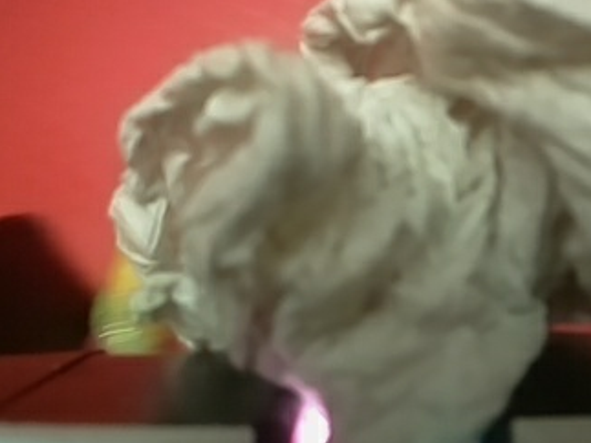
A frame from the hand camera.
the surface at [134, 88] distance from viewpoint	0.178 m.
the surface at [66, 162] observed depth	0.183 m.
the surface at [52, 222] z distance from camera	0.184 m.
